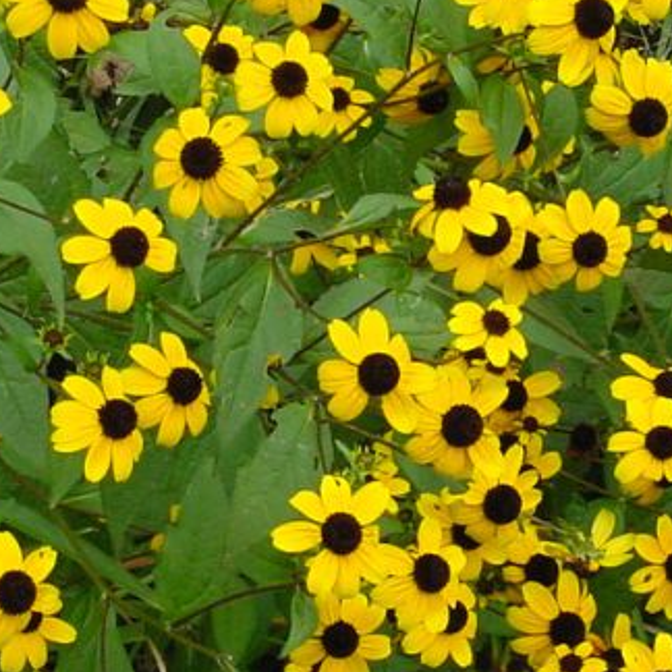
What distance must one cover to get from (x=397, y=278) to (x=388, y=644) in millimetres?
343

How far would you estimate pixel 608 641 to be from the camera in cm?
228

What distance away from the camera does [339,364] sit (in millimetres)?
1890

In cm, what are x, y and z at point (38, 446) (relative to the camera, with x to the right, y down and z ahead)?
(-26, 10, 186)

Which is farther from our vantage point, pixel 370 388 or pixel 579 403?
pixel 579 403

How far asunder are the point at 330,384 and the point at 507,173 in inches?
13.9

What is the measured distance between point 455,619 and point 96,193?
0.57 meters

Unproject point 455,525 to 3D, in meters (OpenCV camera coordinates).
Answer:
(0.12, 0.19, 2.11)

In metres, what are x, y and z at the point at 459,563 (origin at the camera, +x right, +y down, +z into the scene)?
(0.12, 0.21, 1.99)

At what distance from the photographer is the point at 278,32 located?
2.21 metres

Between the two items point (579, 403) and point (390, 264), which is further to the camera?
point (579, 403)

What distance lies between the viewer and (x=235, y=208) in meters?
1.89

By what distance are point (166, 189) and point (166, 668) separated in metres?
0.63

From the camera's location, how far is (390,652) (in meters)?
2.13

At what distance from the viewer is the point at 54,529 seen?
206 centimetres

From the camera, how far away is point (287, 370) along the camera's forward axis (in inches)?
82.9

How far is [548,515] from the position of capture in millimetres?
2455

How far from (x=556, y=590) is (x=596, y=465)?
16.1 inches

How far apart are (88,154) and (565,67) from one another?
0.61 m

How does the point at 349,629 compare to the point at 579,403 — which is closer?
the point at 349,629

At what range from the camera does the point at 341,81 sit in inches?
81.1
